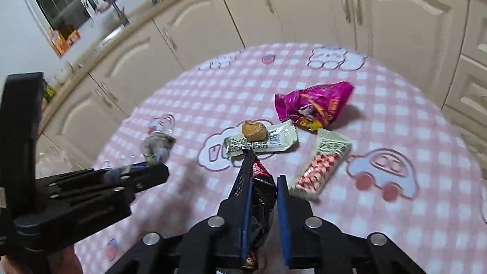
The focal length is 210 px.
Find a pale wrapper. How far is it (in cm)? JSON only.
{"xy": [264, 142], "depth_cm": 20.9}
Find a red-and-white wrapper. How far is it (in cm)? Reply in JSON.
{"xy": [320, 166], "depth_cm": 17.4}
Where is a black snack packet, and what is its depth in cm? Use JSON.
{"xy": [262, 195], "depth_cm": 11.5}
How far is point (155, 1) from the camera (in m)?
1.14
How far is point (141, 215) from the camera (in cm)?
20.3
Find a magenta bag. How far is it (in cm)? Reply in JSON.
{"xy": [313, 105], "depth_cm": 18.8}
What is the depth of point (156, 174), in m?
0.16
